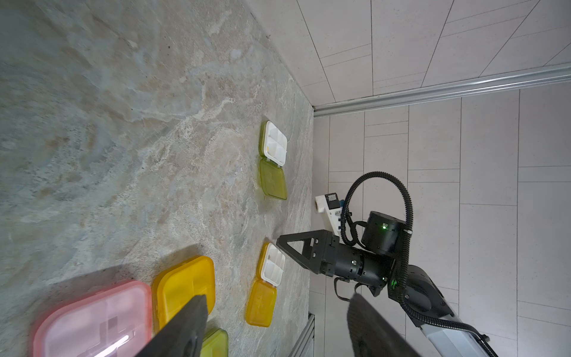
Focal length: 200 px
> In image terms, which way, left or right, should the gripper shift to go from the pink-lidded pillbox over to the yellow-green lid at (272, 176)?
right
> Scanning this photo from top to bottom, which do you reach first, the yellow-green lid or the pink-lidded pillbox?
the yellow-green lid
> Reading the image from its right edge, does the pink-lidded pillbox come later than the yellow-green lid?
yes
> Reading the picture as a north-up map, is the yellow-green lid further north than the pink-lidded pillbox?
yes
